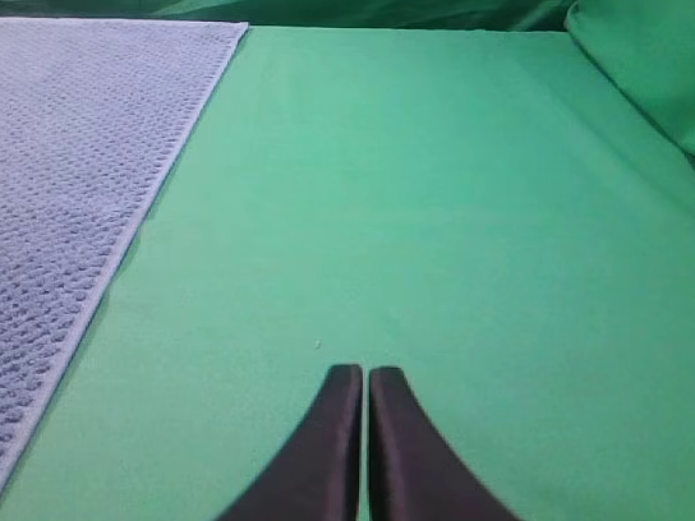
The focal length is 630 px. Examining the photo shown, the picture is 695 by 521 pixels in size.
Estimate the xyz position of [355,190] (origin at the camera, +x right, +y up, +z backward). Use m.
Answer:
(0.005, 0.046, -0.415)

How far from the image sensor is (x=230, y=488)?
0.826 ft

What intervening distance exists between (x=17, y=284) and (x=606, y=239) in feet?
1.085

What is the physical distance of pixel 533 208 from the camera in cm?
39.7

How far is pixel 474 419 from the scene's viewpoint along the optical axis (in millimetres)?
275

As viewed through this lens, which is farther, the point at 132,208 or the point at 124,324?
the point at 132,208

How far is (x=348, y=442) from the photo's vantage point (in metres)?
0.090

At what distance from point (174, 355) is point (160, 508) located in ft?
0.253

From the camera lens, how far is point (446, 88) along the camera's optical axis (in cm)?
54.0

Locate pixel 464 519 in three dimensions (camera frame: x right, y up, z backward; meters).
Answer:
(0.013, -0.029, -0.072)

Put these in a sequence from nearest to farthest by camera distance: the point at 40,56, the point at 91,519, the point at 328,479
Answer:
the point at 328,479 < the point at 91,519 < the point at 40,56

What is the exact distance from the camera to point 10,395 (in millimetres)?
285

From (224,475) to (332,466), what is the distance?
18.9cm

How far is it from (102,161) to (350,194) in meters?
0.177

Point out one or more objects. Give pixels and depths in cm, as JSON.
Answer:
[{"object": "towel", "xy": [44, 183], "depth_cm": 41.9}]

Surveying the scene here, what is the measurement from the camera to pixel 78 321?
0.321 metres

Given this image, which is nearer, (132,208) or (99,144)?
(132,208)

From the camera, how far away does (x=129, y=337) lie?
31.4 cm
